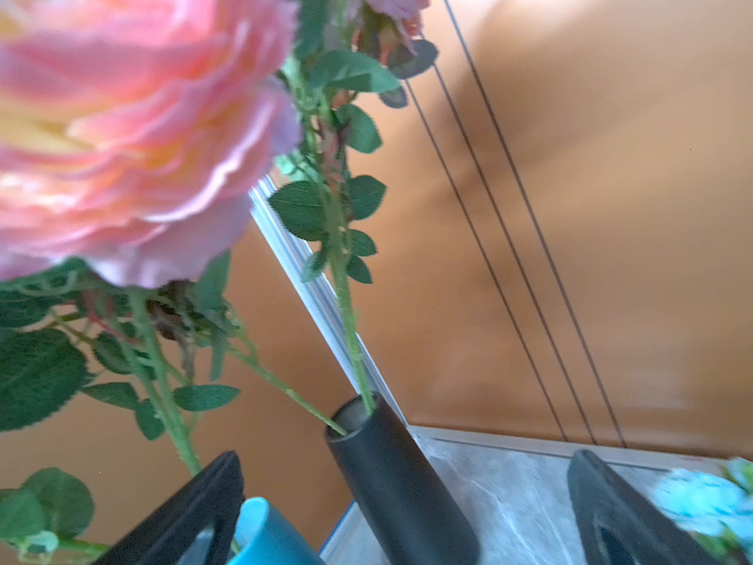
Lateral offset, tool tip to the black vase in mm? 5 mm to the right
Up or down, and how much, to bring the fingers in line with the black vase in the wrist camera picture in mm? 255 mm down
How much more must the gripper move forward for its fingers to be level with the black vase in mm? about 140 mm
